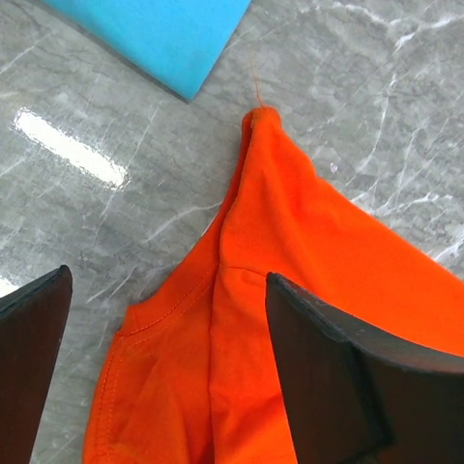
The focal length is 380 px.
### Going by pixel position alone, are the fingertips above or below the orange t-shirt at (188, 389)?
Above.

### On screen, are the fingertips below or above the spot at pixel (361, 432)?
Above.

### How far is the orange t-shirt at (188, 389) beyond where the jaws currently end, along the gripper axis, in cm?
Around 0.7 centimetres.

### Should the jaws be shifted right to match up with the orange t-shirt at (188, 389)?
Yes.

